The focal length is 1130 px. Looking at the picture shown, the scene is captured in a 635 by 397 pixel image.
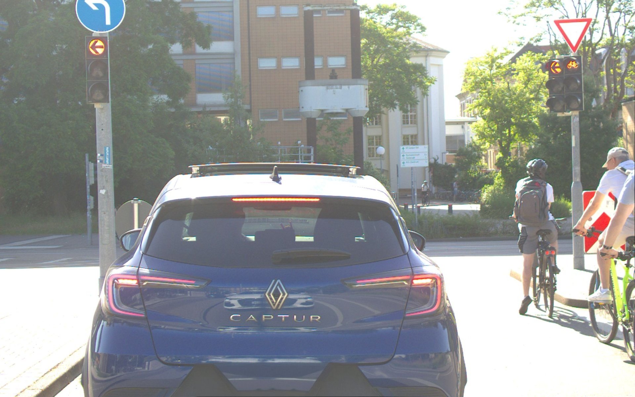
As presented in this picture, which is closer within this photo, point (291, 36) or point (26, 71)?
point (26, 71)

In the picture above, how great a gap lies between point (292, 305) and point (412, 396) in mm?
657

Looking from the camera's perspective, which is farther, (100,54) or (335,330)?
(100,54)

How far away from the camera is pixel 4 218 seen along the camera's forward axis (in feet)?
176

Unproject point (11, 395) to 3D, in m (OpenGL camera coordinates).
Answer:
(-2.01, -1.32, -7.50)

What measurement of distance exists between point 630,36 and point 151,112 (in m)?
32.8

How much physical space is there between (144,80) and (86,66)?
7873 millimetres

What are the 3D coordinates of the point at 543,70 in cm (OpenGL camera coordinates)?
(1567, 842, -7780)

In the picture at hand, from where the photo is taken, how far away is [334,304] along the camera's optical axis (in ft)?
16.0

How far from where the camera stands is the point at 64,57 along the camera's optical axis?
50806 mm

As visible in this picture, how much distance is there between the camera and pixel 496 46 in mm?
79399

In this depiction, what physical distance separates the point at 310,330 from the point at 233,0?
76.4 meters

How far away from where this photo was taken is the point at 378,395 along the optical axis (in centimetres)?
489

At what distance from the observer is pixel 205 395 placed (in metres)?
4.82

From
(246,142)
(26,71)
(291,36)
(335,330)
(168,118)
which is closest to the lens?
(335,330)

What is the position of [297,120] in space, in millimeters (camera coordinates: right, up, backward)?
(-1223, 5149, -79498)

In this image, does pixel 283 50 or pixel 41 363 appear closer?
pixel 41 363

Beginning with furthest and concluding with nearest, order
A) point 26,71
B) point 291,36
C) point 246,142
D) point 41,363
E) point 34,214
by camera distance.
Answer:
point 291,36 → point 34,214 → point 26,71 → point 246,142 → point 41,363

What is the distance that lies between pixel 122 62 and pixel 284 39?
84.1 ft

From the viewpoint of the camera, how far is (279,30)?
7945 cm

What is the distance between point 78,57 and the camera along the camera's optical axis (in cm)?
5196

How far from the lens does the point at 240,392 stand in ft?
15.8

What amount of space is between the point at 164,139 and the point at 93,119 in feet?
13.1
